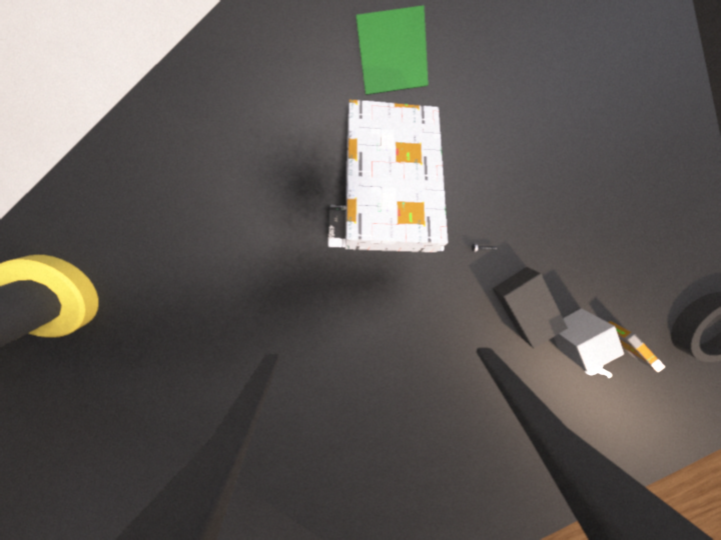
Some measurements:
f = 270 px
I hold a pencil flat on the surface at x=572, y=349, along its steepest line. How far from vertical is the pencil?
0 deg
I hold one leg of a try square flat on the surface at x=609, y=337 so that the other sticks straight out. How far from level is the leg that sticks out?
89 deg
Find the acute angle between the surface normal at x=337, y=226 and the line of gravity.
0 deg
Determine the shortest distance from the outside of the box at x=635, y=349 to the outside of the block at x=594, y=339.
19 mm
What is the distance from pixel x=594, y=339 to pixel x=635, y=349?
92 mm
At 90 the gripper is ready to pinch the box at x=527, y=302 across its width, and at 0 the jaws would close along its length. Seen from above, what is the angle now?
56 deg
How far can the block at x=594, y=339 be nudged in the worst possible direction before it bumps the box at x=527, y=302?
7 mm
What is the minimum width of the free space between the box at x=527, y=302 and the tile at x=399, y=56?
236 mm
